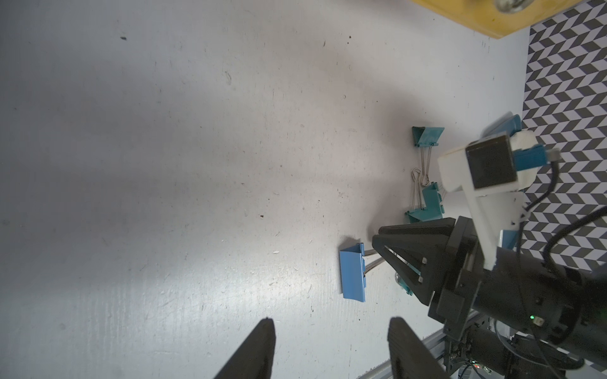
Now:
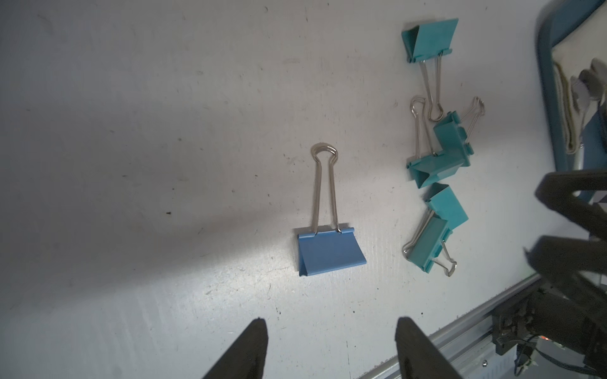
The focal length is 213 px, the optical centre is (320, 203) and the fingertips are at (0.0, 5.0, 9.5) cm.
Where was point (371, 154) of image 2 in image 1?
[386, 200]
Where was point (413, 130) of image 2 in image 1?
[411, 189]
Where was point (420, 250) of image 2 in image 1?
[407, 277]
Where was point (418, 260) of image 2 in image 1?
[405, 284]
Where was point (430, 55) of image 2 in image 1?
[426, 144]
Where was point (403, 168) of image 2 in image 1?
[403, 214]
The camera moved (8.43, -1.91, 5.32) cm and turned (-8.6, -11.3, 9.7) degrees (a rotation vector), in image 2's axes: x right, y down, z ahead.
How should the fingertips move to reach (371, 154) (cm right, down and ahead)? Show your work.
Same point in image 1: (386, 200)
Lens distortion: small
Without the rotation = (386, 200) rotated by (8.6, 11.3, -9.7) degrees = (433, 150)
Disparity in x = 433 - 371 = 62 px
Pixels from centre = 433 - 320 = 113 px
Depth = (focal length * move right - pixels from centre * move ahead) / disparity = (213 * 8.43 - 113 * 5.32) / 62 = (1795.59 - 601.16) / 62 = 1194.43 / 62 = 19.3 cm
Right of the camera ~ 4.6 cm
Down from the camera ~ -4.2 cm
From the fingertips = (right, down, depth) - fingertips = (4.6, -4.2, 19.3) - (0.0, 5.0, 9.5) = (4.6, -9.2, 9.8) cm
Would the fingertips close on that exact spot? no
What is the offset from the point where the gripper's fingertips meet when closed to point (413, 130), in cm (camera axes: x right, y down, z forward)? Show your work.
Same point in image 1: (411, 189)
Lens distortion: small
Without the rotation = (411, 189) rotated by (8.6, 11.3, -9.7) degrees = (462, 131)
Disparity in x = 462 - 413 = 49 px
Pixels from centre = 462 - 320 = 142 px
Depth = (focal length * move right - pixels from centre * move ahead) / disparity = (213 * 8.43 - 142 * 5.32) / 49 = (1795.59 - 755.44) / 49 = 1040.15 / 49 = 21.2 cm
Right of the camera ~ 9.2 cm
Down from the camera ~ -6.9 cm
From the fingertips = (right, down, depth) - fingertips = (9.2, -6.9, 21.2) - (0.0, 5.0, 9.5) = (9.2, -11.9, 11.7) cm
Would the fingertips close on that exact spot? no
